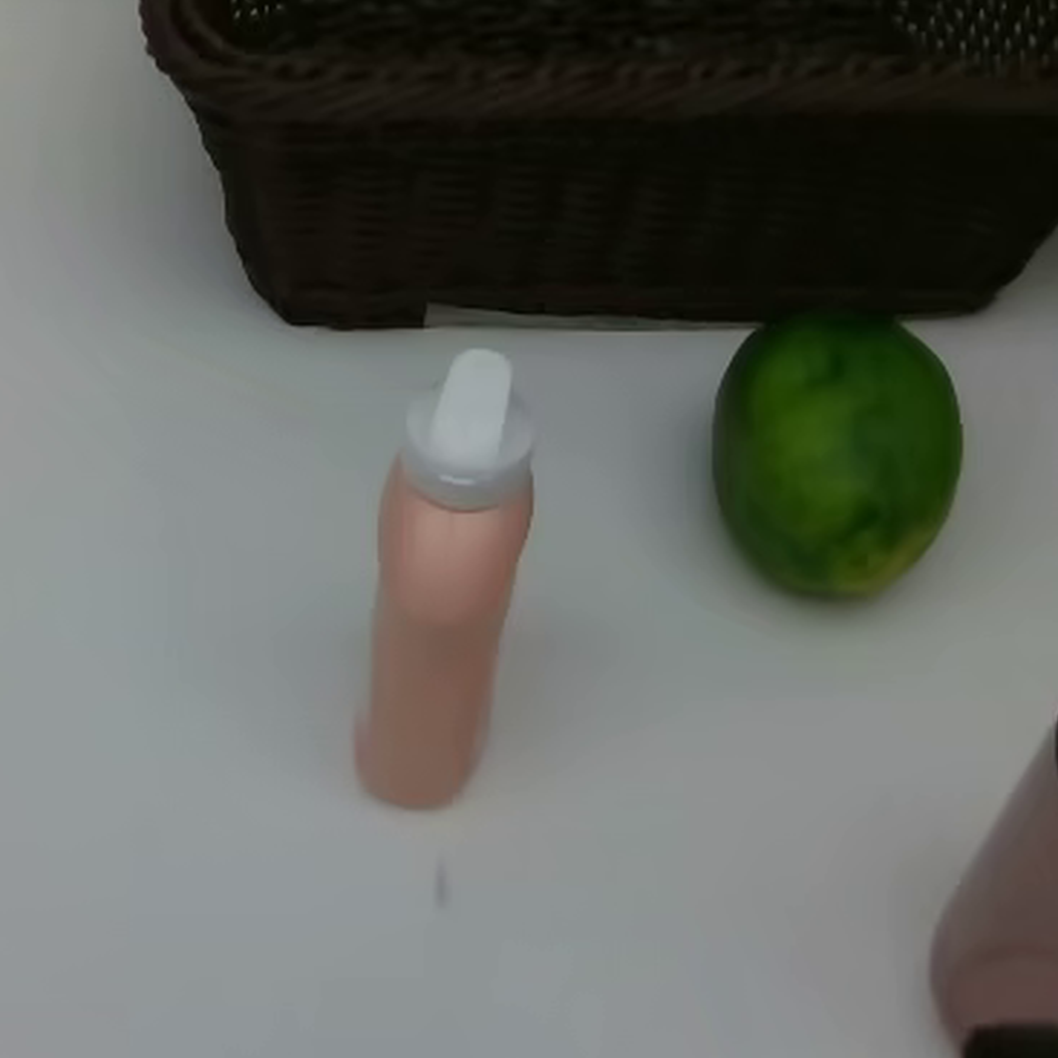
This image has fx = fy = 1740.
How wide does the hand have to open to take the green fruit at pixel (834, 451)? around 6cm
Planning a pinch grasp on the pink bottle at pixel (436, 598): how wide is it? around 3cm
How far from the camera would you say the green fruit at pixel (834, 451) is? around 44cm
